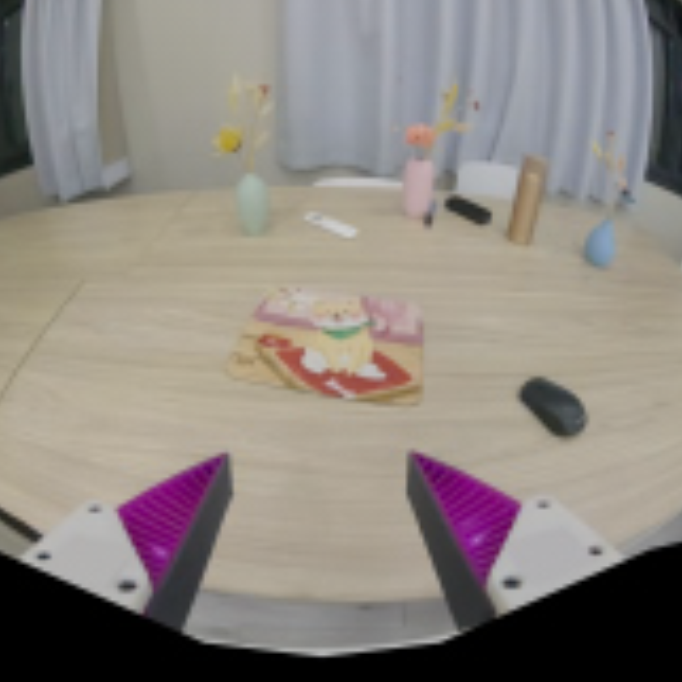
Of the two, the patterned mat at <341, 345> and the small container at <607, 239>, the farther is the small container.
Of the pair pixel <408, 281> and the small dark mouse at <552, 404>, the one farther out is pixel <408, 281>.
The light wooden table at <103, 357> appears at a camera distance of 48 cm.
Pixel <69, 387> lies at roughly 43 cm from the camera.
